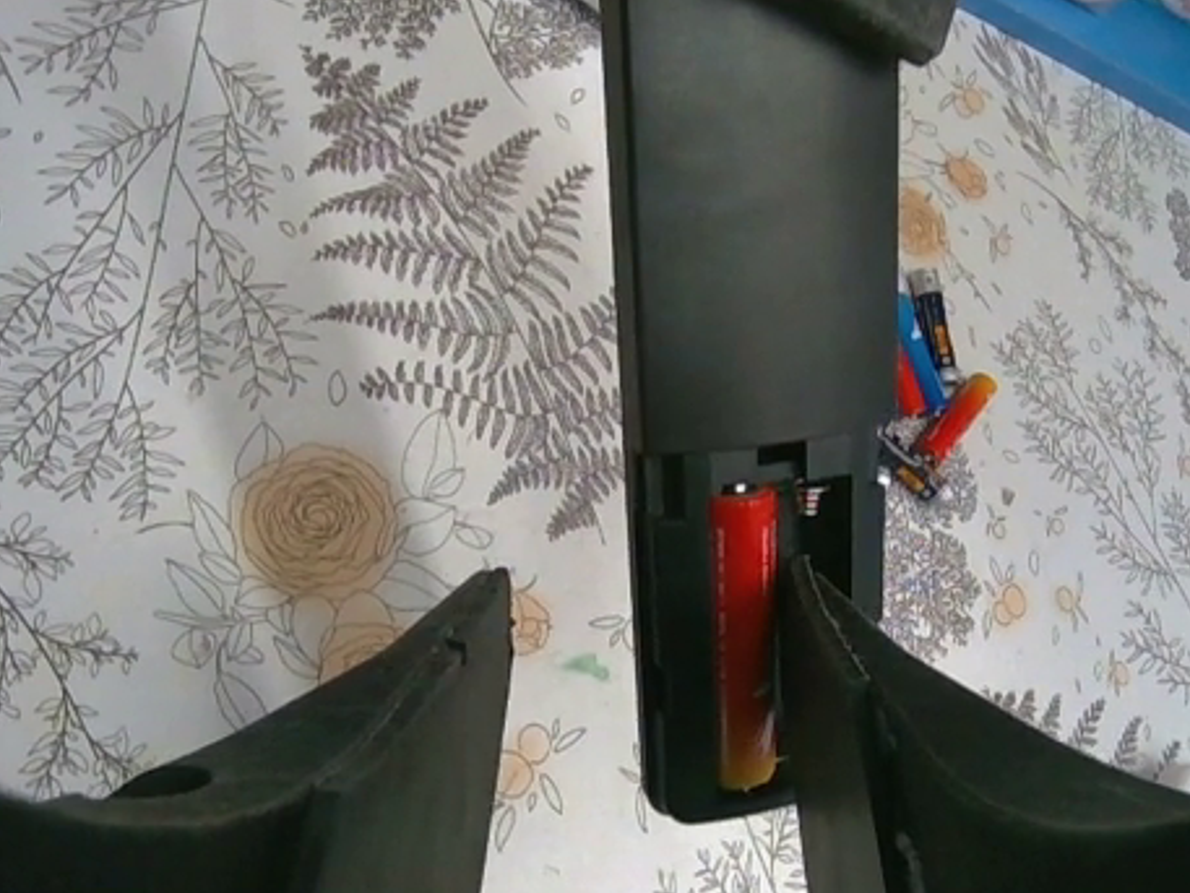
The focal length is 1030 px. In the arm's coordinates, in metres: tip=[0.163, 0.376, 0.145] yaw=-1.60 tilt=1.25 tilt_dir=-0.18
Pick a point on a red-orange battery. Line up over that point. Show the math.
Red-orange battery: pixel (743, 514)
Going straight down, the gripper lands at: (645, 593)
Error right in the picture ≈ 0.004 m
Error up in the picture ≈ 0.006 m
Picture right, in the arm's axes = (cos(yaw), sin(yaw)) = (cos(-1.60), sin(-1.60)) = (-0.029, -1.000)
Picture up, in the arm's axes = (-sin(yaw), cos(yaw)) = (1.000, -0.029)
Move = error right × picture right + error up × picture up = 0.004 × (-0.029, -1.000) + 0.006 × (1.000, -0.029) = (0.006, -0.004) m
Target = tip + move = (0.163, 0.376) + (0.006, -0.004) = (0.169, 0.372) m
Distance to move = √(0.006² + (-0.004)²) = 0.007 m
Lined up already (within 0.02 m)? 0.007 < 0.02, so yes
